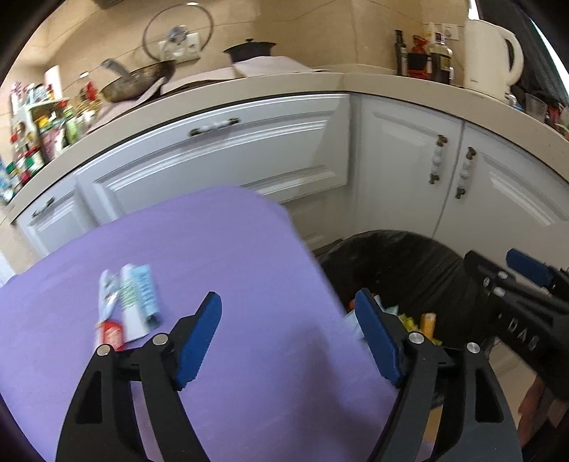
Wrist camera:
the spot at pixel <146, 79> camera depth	44.4 cm.
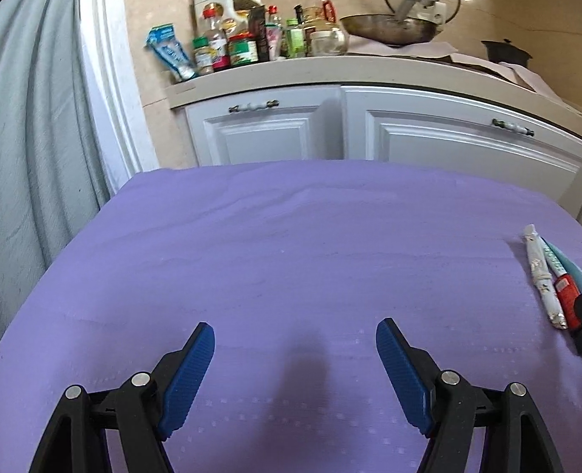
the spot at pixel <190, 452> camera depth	9.6 cm.
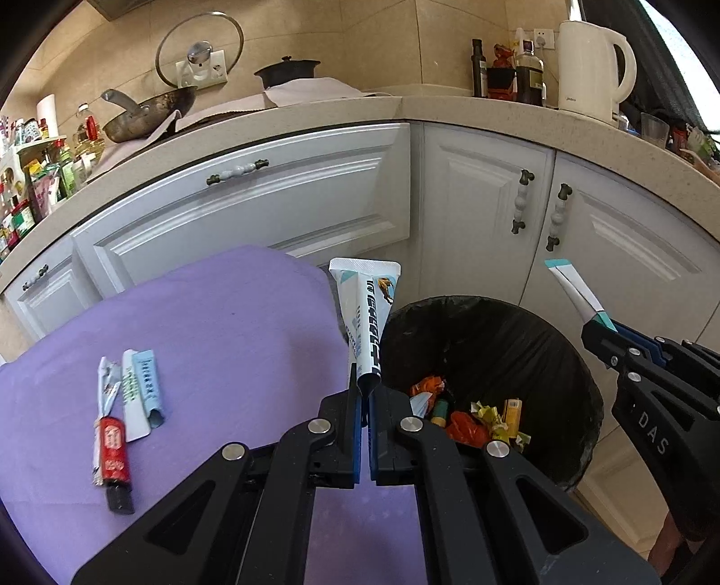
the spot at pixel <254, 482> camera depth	6.1 cm.
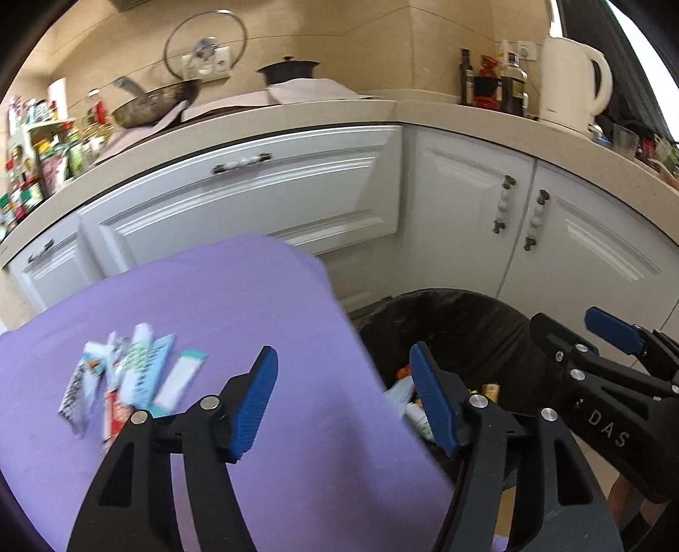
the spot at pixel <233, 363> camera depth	17.8 cm.
